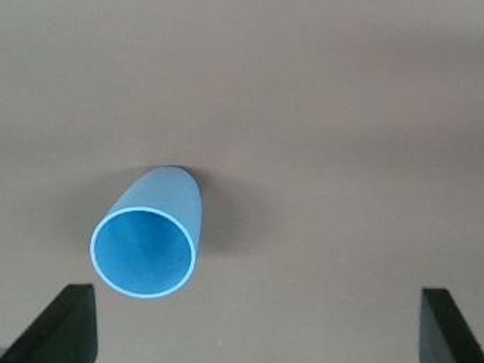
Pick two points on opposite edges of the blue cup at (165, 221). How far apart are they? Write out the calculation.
True span ≈ 10.8 cm
Edge pixels: (114, 288), (196, 183)
Apparent span = √((196 − 114)² + (288 − 183)²) = 133 px
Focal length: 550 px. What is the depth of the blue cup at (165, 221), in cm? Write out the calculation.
Depth = focal length × true span / apparent span = 550 × 10.8 / 133 = 44.7 cm
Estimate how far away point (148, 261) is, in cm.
45.7
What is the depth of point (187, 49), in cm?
47.4
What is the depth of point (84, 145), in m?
0.497
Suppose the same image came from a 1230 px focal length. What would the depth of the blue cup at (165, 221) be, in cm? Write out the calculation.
Depth = focal length × true span / apparent span = 1230 × 10.8 / 133 = 99.9 cm
